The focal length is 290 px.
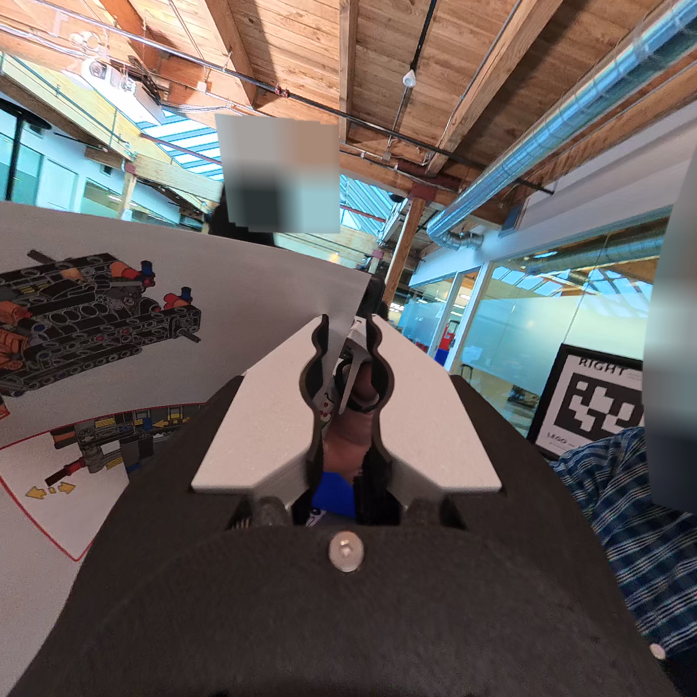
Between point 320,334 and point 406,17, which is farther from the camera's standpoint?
point 406,17

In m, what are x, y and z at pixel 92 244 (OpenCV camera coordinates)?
(-0.091, -0.037, 0.104)

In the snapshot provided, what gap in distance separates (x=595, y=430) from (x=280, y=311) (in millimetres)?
887

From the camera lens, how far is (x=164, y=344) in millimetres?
137

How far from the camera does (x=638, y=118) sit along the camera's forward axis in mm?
2367

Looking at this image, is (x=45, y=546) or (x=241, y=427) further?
(x=45, y=546)

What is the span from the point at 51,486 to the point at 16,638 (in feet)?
0.211

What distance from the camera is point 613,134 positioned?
257.2 centimetres

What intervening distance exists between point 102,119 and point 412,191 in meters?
5.457

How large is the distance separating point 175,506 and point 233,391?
34mm

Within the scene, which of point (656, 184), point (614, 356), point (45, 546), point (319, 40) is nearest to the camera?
point (45, 546)

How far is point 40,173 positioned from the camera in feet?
16.198

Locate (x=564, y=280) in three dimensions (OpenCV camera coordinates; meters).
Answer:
(2.051, -0.646, 2.775)

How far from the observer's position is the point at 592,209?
2587 mm

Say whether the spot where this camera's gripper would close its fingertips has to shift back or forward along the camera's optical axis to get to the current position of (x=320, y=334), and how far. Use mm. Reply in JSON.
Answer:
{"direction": "back", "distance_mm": 32}

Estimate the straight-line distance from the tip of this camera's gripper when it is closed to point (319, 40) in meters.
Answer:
3.974

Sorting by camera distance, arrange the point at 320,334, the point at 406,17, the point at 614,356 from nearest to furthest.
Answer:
1. the point at 320,334
2. the point at 614,356
3. the point at 406,17

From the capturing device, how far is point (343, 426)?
0.799 feet

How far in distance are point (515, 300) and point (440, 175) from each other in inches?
80.07

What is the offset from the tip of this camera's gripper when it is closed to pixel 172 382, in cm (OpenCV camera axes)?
(-9.2, 3.3, 0.0)

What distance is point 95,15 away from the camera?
3.261 metres

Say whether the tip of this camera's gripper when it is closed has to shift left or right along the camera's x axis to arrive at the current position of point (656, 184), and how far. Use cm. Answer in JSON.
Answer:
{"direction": "right", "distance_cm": 218.3}

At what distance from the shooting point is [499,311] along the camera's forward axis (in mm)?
3682

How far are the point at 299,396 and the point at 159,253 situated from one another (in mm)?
83

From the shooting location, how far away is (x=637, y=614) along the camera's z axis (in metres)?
0.268

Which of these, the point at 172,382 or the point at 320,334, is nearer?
the point at 320,334

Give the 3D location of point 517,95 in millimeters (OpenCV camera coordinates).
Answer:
(1562, -2332, 2697)
